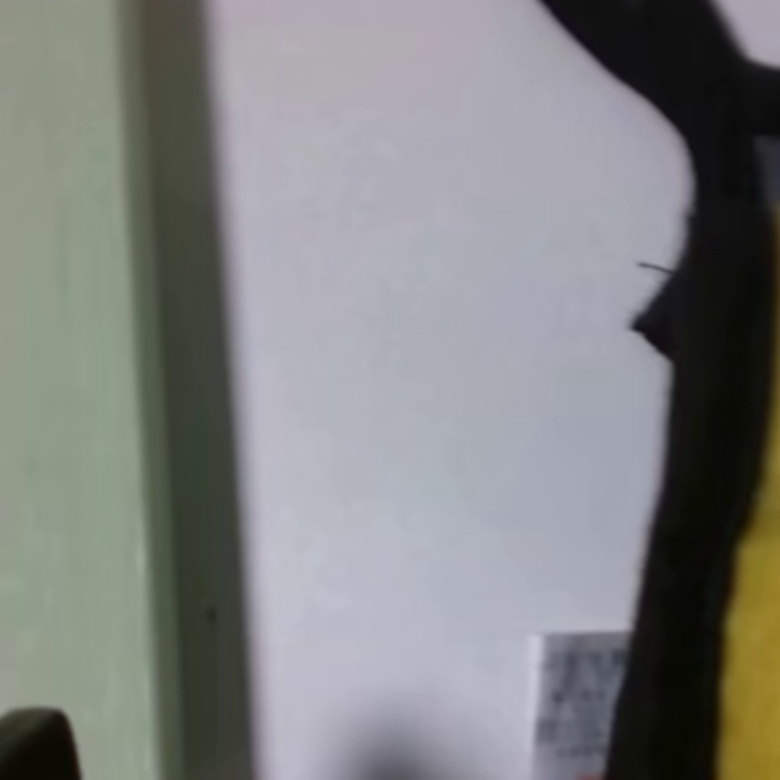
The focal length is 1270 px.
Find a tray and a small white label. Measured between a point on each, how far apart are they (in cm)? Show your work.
Tray: pixel (7, 385), depth ≈ 19.1 cm
Small white label: pixel (582, 730), depth ≈ 17.5 cm
Difference across the image ≈ 9.8 cm
Depth difference = 19.1 − 17.5 = 1.6 cm
Straight-line distance = √(difference across the image² + depth difference²) = √(9.8² + 1.6²) = 9.9 cm
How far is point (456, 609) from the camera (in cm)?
17.9
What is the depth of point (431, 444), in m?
0.183
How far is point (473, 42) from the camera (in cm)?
19.1
